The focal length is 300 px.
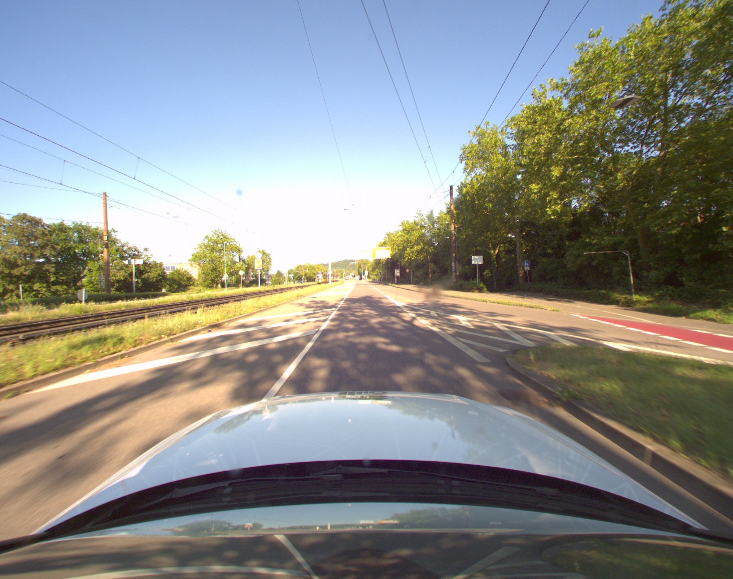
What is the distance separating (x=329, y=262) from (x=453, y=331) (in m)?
50.9

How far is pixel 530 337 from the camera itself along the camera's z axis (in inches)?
307

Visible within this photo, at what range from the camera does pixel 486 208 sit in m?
31.5

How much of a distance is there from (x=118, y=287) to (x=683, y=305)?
6164cm

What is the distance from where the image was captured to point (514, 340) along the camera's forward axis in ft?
24.3

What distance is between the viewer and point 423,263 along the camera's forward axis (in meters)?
61.1

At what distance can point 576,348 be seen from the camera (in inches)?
223

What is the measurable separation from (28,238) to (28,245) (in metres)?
1.08

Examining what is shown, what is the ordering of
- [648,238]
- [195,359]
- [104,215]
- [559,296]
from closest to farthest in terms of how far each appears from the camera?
[195,359] → [648,238] → [559,296] → [104,215]

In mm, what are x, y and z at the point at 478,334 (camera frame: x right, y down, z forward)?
(2986, 1181, 8158)

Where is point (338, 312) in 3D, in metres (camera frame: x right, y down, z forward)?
(-1.28, 1.02, 13.65)

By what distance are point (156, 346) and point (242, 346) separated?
1897 mm

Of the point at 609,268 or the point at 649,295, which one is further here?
the point at 609,268

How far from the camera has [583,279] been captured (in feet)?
77.0

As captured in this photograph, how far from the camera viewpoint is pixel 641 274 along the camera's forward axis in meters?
17.0

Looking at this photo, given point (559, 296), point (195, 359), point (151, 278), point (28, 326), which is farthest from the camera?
point (151, 278)

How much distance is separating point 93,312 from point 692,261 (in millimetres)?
29580

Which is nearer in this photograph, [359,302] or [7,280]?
[359,302]

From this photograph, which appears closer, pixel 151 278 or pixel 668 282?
pixel 668 282

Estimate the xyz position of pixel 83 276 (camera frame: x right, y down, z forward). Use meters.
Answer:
(-43.82, -2.02, 45.26)

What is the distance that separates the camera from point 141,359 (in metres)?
5.83

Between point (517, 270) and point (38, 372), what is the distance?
37.1 m

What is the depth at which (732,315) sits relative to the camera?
10.6 m
